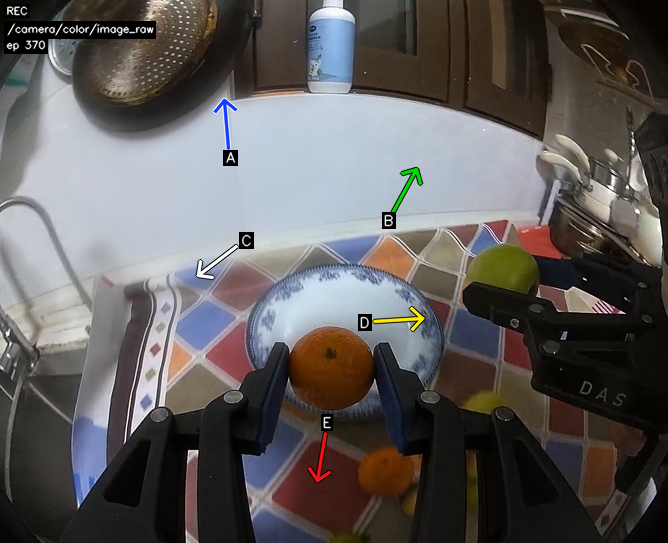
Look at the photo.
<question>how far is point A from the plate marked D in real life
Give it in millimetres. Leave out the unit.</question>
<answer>346</answer>
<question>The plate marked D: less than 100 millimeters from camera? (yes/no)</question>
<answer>no</answer>
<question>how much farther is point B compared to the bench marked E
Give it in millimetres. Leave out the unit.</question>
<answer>191</answer>
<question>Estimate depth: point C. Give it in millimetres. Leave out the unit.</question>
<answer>312</answer>
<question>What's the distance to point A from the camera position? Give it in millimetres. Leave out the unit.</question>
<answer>219</answer>
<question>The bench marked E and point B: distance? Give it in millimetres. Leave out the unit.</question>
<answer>408</answer>
